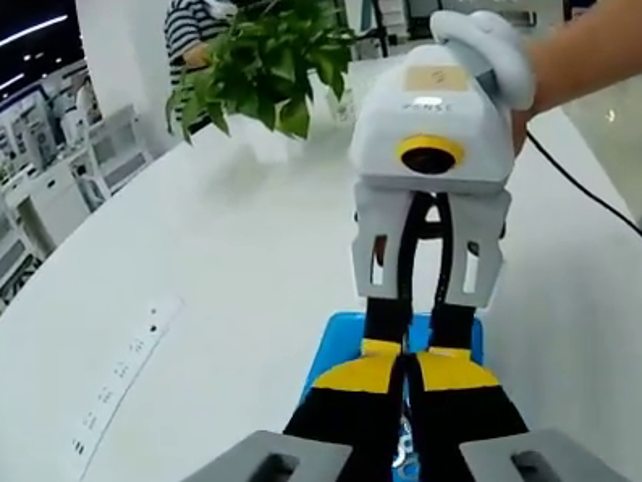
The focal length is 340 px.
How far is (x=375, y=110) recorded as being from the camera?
0.125 m

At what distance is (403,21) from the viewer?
16.534ft

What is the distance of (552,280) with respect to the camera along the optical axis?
11.37 inches

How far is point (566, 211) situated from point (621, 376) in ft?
0.805

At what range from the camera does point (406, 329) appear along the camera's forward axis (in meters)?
0.170

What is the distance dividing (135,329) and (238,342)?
0.179 m

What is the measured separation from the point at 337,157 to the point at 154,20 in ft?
9.922

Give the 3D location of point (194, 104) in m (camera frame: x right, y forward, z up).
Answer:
(-0.241, 0.558, 0.234)

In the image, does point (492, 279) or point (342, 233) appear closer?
point (492, 279)

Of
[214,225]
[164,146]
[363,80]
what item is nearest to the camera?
[214,225]

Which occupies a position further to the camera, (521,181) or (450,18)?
(521,181)

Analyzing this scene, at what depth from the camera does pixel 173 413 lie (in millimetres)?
297

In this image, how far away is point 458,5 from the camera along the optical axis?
455.3 cm

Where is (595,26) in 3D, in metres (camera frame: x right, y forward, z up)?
(0.185, 0.144, 0.149)

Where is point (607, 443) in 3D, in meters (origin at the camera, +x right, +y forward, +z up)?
(0.192, 0.152, -0.164)

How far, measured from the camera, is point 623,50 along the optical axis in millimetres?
141

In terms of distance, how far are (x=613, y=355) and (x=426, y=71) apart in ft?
0.914

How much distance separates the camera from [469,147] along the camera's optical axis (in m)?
0.121

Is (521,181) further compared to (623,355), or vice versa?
(521,181)

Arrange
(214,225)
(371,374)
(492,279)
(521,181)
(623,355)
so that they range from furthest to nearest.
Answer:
(214,225) > (521,181) > (623,355) > (492,279) > (371,374)

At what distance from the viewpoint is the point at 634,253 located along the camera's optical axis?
0.861 ft

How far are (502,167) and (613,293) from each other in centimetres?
24.7

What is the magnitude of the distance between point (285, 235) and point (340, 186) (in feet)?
0.451
